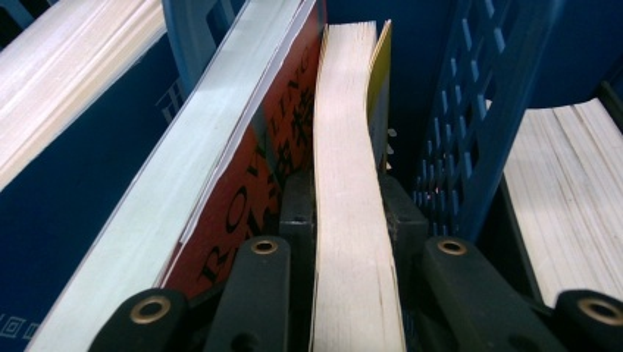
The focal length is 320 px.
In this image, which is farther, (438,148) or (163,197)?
(438,148)

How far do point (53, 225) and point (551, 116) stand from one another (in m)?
0.160

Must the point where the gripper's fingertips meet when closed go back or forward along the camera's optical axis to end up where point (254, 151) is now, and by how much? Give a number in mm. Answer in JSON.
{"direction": "back", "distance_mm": 27}

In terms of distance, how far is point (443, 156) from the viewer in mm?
147

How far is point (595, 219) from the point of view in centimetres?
8.7

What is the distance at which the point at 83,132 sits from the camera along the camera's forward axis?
0.286ft

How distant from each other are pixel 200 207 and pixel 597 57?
0.188 m

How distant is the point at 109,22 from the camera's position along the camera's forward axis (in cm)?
11.4

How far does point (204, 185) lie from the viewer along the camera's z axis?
0.220 feet

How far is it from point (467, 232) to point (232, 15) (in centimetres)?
10.3

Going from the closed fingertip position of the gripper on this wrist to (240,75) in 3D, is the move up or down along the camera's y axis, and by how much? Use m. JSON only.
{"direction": "up", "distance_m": 0.034}

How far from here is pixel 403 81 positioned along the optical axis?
177mm

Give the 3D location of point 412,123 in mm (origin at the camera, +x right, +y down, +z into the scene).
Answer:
(63, -32, 199)

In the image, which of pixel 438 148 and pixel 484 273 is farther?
pixel 438 148

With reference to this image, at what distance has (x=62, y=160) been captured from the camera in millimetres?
84

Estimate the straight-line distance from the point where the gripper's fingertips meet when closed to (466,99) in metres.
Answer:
0.058

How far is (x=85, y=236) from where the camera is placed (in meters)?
0.096

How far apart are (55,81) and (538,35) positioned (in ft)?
0.416

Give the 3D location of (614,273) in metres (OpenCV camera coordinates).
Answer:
(0.076, 0.024, 0.079)

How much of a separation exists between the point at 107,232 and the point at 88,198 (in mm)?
42

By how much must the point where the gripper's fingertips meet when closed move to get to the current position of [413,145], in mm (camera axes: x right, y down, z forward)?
(60, -27, 100)

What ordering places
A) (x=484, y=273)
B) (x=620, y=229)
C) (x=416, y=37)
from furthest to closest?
1. (x=416, y=37)
2. (x=620, y=229)
3. (x=484, y=273)

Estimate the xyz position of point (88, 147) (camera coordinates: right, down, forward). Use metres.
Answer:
(-0.063, -0.008, 0.090)

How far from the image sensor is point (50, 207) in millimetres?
83

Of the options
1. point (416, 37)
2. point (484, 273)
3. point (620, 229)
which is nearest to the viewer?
point (484, 273)

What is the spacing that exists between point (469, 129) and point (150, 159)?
0.317ft

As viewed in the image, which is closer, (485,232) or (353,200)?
(353,200)
